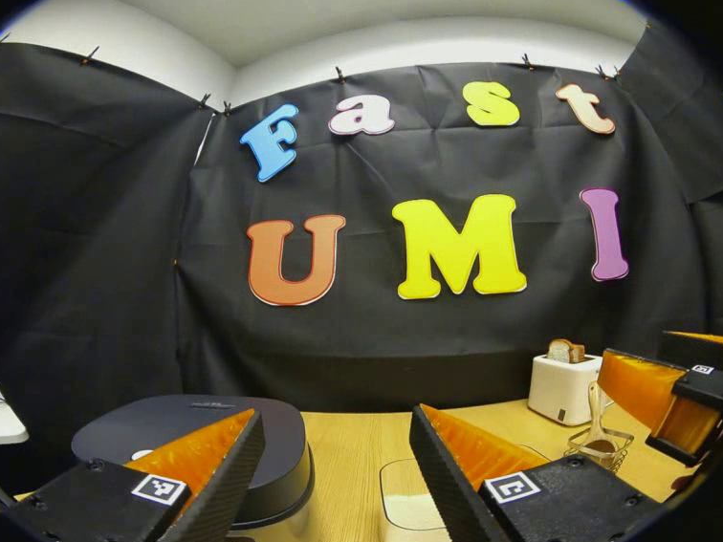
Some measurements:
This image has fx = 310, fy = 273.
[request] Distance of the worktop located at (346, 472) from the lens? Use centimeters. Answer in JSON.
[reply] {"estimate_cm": 41.3}
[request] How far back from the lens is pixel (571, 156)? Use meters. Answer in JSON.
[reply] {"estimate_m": 0.660}
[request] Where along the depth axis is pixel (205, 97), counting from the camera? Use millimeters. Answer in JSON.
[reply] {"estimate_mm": 1028}
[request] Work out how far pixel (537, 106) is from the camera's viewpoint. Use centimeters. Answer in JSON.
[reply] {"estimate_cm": 71.0}
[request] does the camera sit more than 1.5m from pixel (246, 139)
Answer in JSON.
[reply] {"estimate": false}
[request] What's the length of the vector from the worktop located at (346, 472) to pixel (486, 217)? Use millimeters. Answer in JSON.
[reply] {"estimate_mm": 716}
